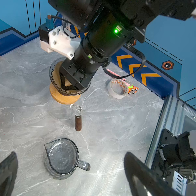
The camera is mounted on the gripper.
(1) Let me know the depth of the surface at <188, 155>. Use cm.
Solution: 38.3
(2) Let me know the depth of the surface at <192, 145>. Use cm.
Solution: 37.3
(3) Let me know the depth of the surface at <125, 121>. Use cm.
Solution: 50.4
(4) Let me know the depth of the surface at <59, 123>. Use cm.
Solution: 38.3
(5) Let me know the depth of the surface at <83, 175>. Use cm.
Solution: 34.7
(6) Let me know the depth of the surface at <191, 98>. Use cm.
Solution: 66.2
